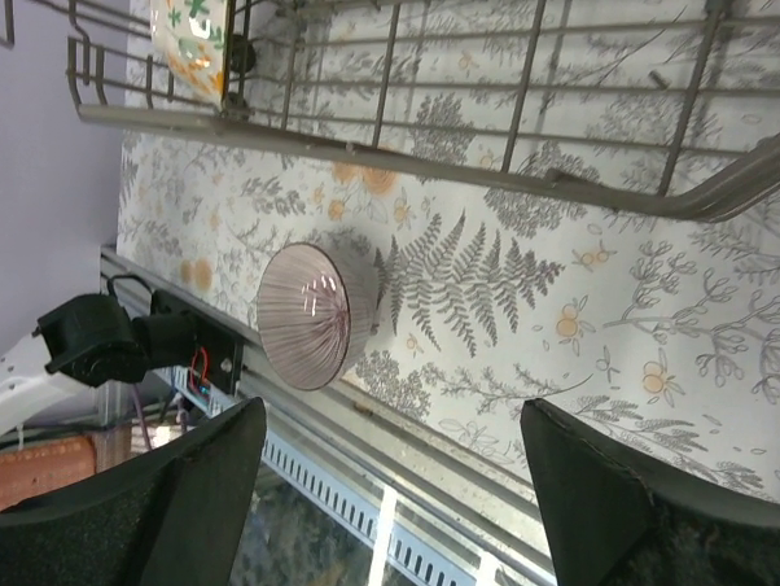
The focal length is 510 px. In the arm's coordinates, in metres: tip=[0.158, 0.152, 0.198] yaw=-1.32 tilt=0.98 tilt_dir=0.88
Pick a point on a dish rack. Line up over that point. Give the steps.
Dish rack: at (353, 84)
Going straight down, the gripper lands at: (617, 313)
Offset right in the image ≈ -0.217 m
Offset up in the image ≈ 0.169 m
Image right, in the arm's axes = (cos(yaw), sin(yaw)) = (cos(-1.32), sin(-1.32)) = (0.248, -0.969)
Image up, in the arm's axes = (-sin(yaw), cos(yaw)) = (0.969, 0.248)
Move = offset right · image right + offset up · image up = -0.217 · (0.248, -0.969) + 0.169 · (0.969, 0.248) = (0.110, 0.252) m
Target = tip + move = (0.158, 0.152) + (0.110, 0.252) = (0.268, 0.404) m
Length of the move = √(0.110² + 0.252²) = 0.275 m
Lined up to begin with (within 0.02 m)? 0.275 ≥ 0.02, so no
